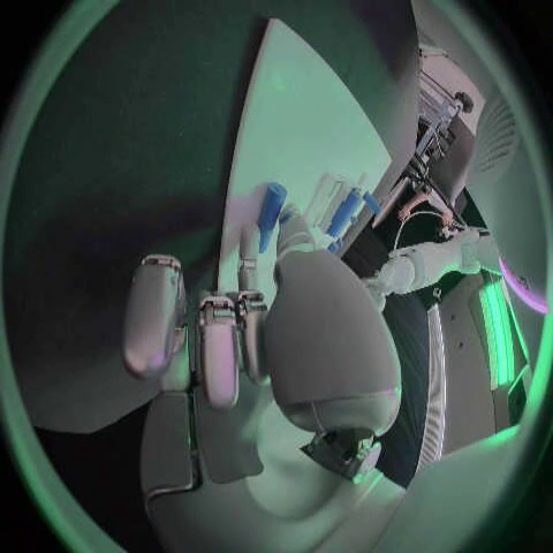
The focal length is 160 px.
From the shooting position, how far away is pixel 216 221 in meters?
0.104

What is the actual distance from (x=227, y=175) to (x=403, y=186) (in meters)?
1.806

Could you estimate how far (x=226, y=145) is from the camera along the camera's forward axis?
72 mm

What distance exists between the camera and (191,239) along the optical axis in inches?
3.88

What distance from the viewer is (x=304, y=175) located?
0.413 feet

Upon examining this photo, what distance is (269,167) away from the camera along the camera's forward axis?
0.097 meters

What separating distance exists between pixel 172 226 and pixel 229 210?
0.128 ft

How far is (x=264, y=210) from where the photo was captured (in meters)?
0.112

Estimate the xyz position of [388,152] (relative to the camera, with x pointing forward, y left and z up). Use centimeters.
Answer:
(22.4, -23.2, 19.6)

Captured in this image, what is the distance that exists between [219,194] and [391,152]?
358 millimetres

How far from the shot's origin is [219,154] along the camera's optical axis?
0.073m

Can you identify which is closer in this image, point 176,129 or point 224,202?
point 176,129

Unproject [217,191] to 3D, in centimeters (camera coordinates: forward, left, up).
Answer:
(8.8, 3.4, 4.1)

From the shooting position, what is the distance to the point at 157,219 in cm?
7.1

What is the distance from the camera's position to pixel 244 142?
7.4 cm

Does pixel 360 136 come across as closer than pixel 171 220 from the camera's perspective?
No

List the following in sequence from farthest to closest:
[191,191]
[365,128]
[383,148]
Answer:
[383,148]
[365,128]
[191,191]

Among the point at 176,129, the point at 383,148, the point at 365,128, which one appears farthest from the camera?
the point at 383,148

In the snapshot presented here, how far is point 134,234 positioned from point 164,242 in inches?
0.80

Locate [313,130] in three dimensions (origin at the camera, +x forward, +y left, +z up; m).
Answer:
(0.095, -0.031, 0.086)

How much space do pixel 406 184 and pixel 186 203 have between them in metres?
1.849

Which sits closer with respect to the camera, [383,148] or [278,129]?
[278,129]
